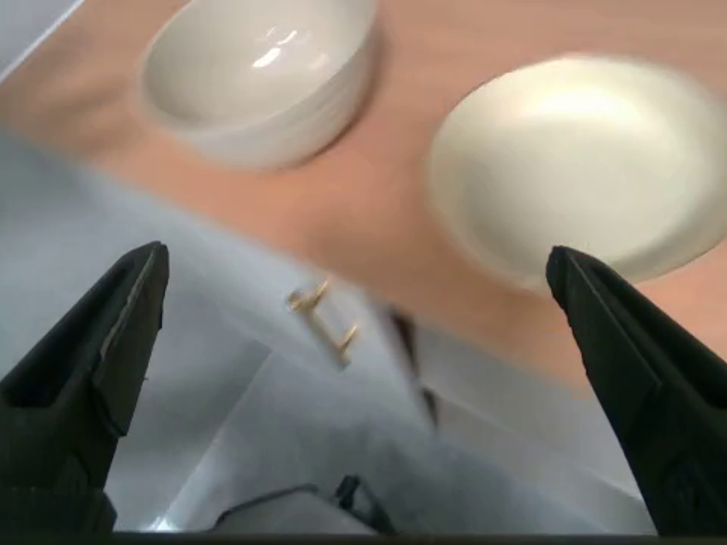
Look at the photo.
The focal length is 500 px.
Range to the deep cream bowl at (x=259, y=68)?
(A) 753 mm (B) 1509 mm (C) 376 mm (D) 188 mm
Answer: C
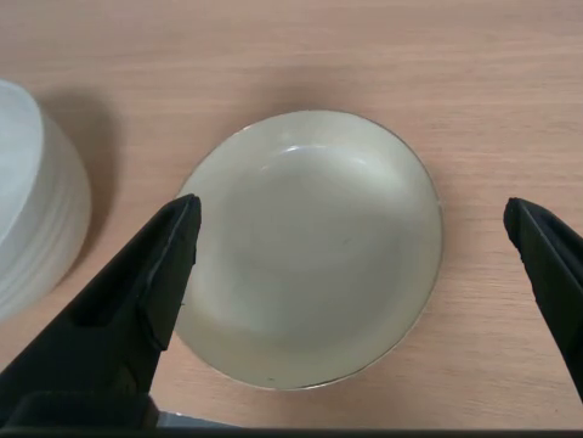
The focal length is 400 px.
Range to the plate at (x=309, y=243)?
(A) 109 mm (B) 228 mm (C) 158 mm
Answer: B
